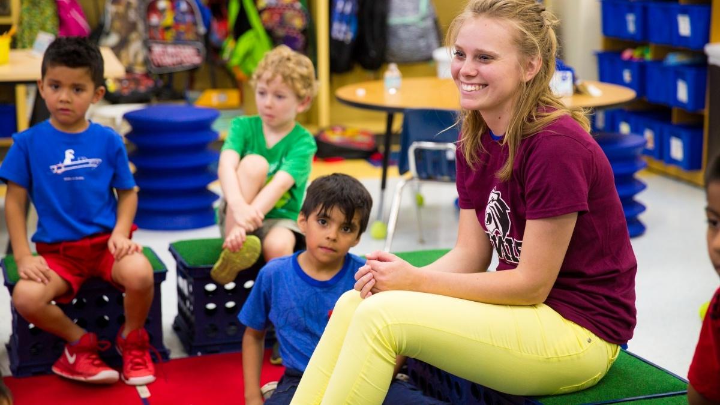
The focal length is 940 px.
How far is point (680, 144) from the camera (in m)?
5.05
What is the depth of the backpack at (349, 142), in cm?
580.5
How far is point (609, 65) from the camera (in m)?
5.72
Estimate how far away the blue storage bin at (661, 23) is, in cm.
516.8
